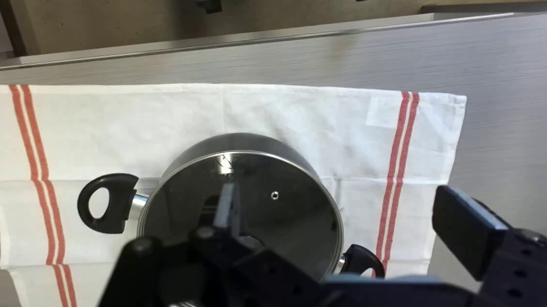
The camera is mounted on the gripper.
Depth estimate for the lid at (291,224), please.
16.1 in

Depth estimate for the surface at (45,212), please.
21.2 in

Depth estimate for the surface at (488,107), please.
19.9 in

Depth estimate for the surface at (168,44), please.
50.8 in

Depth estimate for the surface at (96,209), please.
18.8 in

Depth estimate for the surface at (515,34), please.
18.6 in

